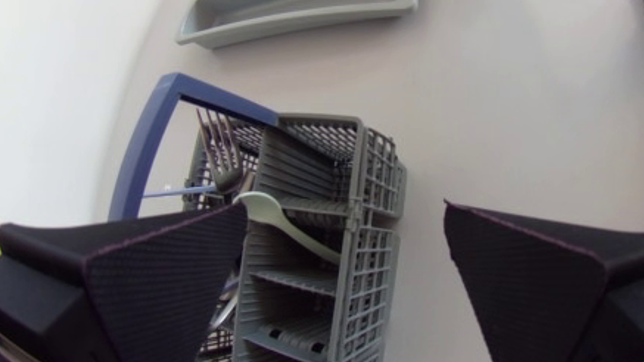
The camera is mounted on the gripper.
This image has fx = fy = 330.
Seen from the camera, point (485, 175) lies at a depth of 264 millimetres.
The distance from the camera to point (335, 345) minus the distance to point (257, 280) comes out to -52 millimetres.
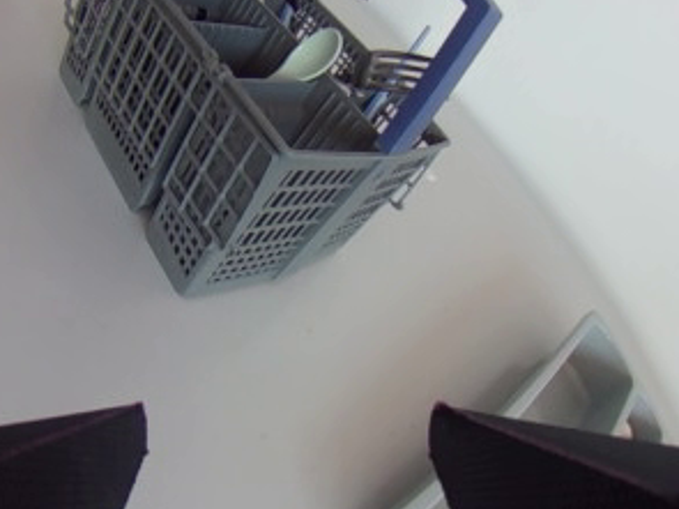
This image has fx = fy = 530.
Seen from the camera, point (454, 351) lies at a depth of 395 millimetres.
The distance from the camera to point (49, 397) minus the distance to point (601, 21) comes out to -432 millimetres.
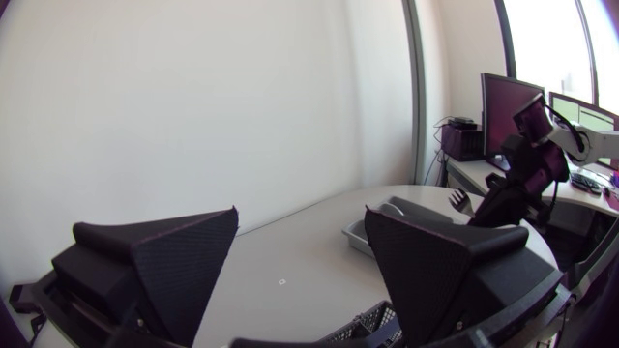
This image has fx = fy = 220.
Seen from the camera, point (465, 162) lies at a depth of 1086 millimetres.
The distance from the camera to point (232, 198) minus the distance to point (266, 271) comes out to 146 millimetres.
